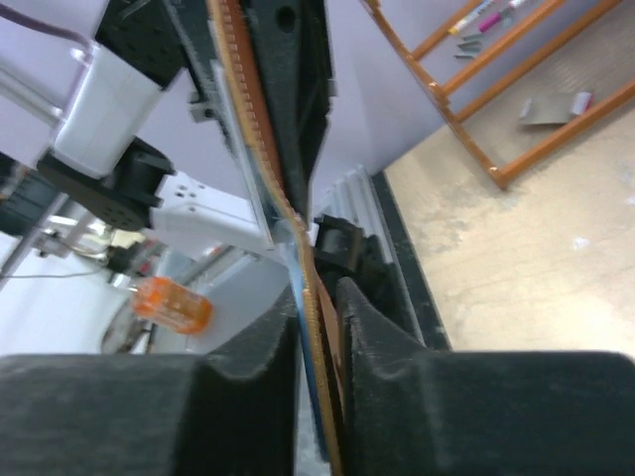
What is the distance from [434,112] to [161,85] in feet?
1.77

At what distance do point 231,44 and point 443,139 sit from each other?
1.941ft

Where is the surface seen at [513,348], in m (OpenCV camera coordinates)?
(0.205, 0.114, 0.418)

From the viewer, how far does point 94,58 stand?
0.918ft

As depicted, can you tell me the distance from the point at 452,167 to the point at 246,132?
0.54m

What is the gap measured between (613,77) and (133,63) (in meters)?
0.56

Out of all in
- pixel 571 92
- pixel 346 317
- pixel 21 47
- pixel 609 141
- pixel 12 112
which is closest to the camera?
pixel 346 317

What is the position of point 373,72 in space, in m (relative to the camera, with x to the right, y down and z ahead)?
(0.083, -0.287, 0.653)

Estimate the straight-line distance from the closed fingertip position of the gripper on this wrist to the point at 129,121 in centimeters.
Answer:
28.0

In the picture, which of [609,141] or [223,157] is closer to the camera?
[609,141]

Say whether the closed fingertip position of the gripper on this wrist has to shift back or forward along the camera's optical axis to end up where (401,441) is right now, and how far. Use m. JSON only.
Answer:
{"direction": "back", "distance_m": 0.105}

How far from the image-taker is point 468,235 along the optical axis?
53.4cm

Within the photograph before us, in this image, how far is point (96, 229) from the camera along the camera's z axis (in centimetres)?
150.9

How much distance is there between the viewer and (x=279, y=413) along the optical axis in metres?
0.06

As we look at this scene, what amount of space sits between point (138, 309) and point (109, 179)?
463mm

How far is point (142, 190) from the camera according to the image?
438mm

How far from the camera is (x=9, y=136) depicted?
83.7cm

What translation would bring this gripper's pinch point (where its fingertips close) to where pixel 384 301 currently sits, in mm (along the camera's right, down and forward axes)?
(87, 68, 407)

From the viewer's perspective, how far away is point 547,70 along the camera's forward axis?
1.882 ft

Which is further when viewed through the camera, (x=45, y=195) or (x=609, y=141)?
(x=45, y=195)

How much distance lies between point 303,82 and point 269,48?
1.8 centimetres

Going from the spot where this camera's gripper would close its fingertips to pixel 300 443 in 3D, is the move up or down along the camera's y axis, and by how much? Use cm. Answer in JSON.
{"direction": "down", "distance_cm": 26.4}

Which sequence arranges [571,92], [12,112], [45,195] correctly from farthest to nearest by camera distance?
[45,195] > [12,112] > [571,92]

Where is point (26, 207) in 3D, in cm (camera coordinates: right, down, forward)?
(-214.9, -25.6, 277.4)

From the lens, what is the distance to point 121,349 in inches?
61.53

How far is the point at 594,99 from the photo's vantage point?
1.637 ft

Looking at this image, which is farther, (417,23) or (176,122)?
(176,122)
